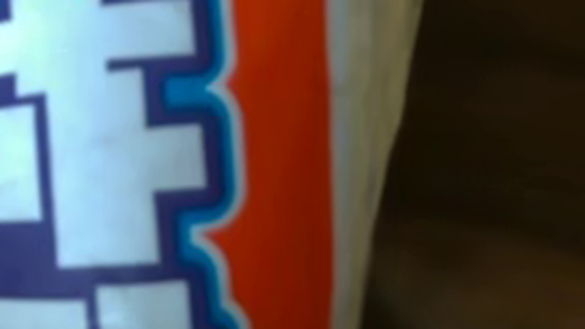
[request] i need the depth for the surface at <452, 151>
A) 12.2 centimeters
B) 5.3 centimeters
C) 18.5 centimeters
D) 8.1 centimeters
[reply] A)
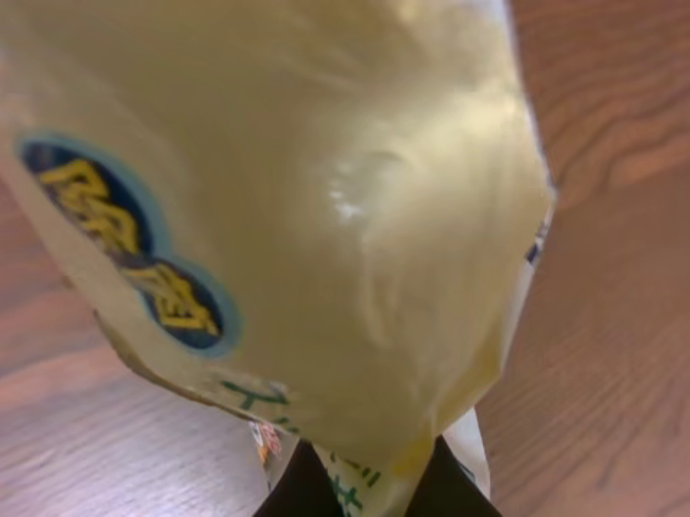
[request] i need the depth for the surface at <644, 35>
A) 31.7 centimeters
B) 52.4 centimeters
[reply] A)
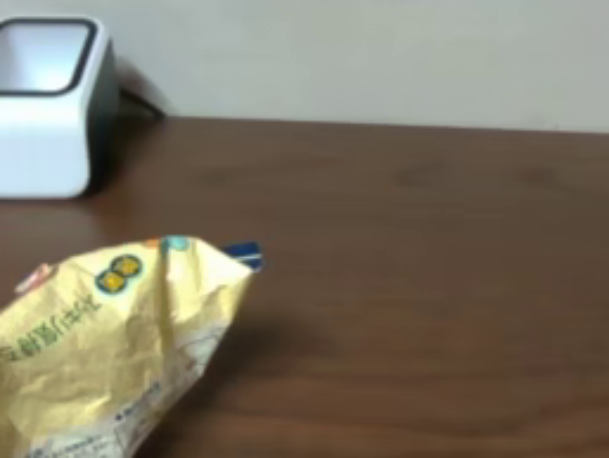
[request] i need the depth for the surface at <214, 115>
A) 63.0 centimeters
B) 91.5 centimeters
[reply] A)
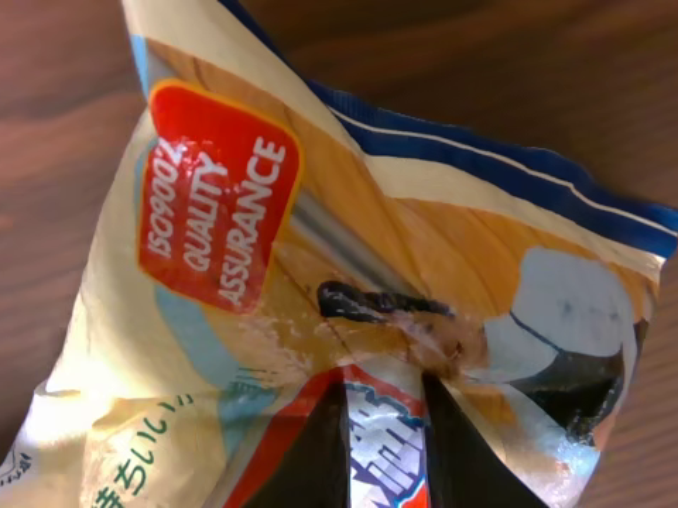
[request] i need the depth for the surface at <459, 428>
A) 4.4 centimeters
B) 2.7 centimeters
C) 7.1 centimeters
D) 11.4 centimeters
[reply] C)
